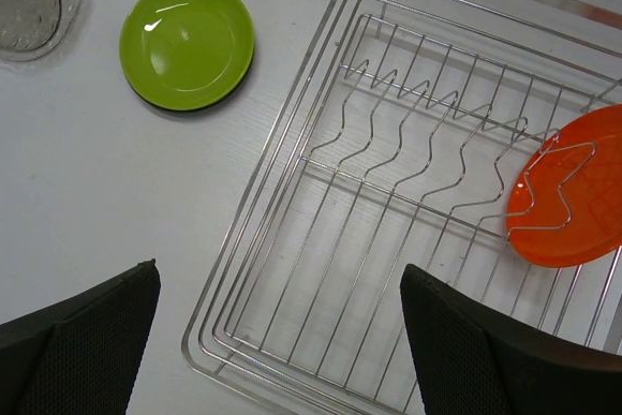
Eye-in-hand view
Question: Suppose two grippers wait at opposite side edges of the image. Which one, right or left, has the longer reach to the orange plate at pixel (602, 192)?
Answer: left

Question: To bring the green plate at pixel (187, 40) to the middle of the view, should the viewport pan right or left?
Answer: left

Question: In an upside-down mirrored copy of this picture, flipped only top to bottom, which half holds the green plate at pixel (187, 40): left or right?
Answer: left

